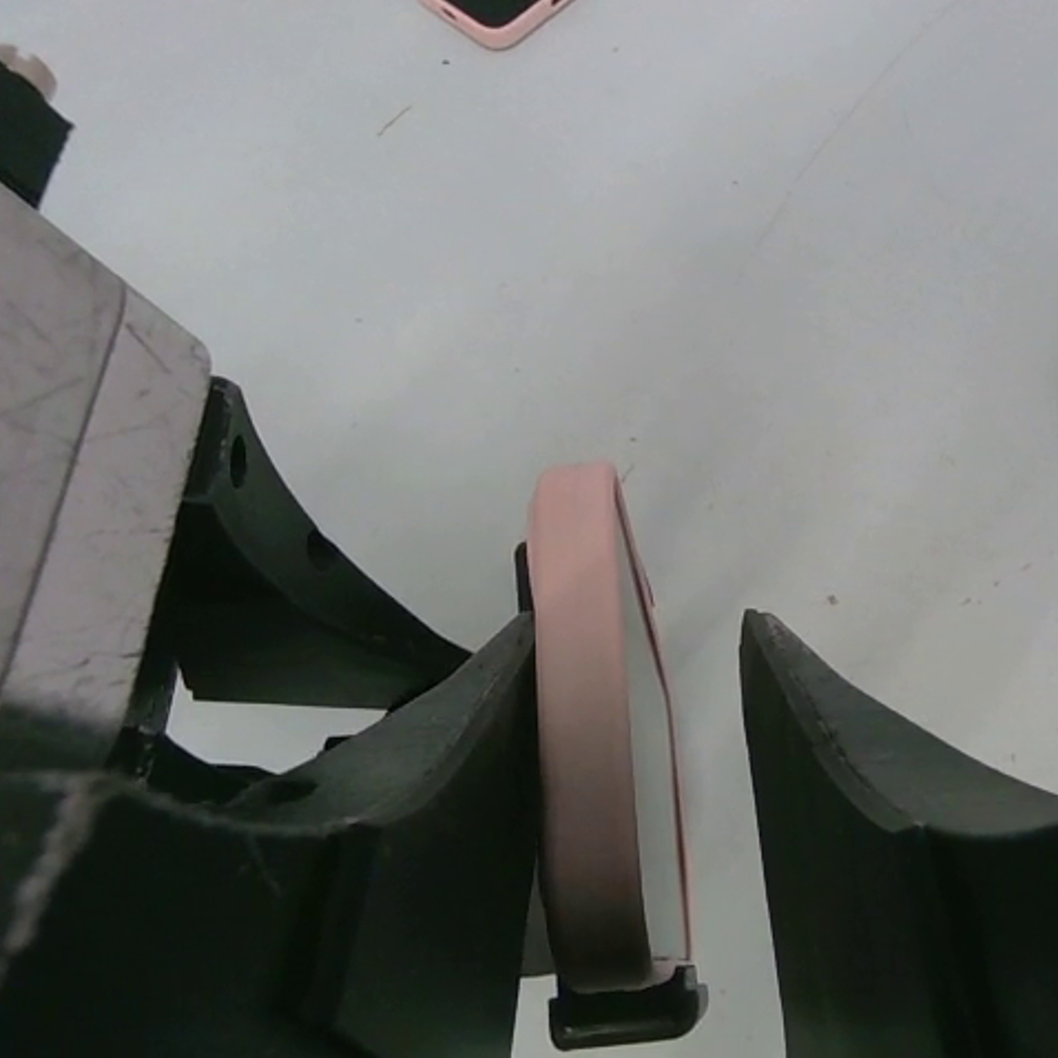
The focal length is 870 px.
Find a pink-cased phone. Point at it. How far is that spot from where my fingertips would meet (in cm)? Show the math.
Where the fingertips would meet: at (644, 631), depth ≈ 14.9 cm
Pink-cased phone: at (614, 837), depth ≈ 10.7 cm
Ahead = object depth − fingertip depth = 10.7 − 14.9 = -4.2 cm
Right of the fingertips ≈ -0.3 cm
Down from the fingertips ≈ 2.1 cm
Straight-line distance = √(ahead² + right² + down²) = √((-4.2)² + (-0.3)² + 2.1²) = 4.7 cm
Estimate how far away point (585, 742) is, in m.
0.109
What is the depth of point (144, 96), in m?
0.463
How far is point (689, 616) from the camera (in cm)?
36.6
